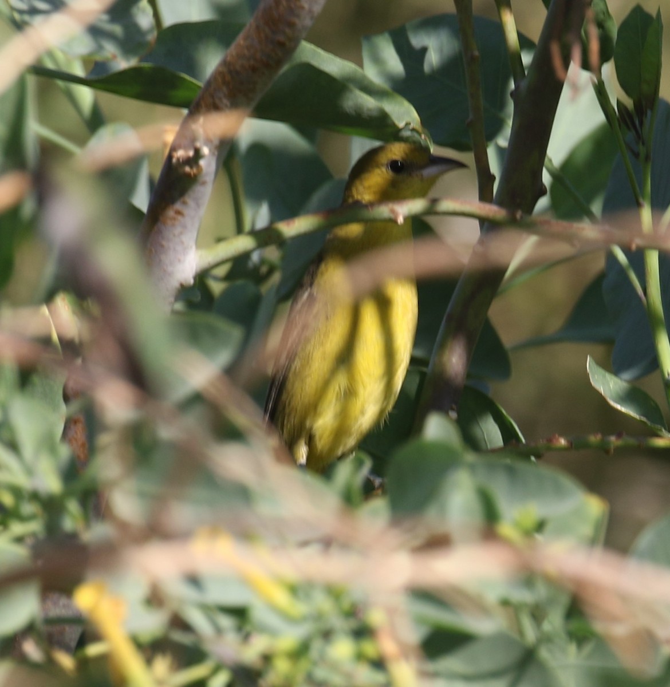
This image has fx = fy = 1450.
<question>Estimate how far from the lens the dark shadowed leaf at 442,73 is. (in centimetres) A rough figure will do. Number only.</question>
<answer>46</answer>
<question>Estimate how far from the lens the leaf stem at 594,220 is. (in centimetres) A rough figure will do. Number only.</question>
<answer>42</answer>
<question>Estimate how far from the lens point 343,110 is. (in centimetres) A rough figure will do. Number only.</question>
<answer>38</answer>
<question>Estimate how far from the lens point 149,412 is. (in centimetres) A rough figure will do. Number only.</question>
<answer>25</answer>
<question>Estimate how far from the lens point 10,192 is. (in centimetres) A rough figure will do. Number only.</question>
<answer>26</answer>
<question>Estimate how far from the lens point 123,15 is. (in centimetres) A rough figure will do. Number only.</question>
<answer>47</answer>
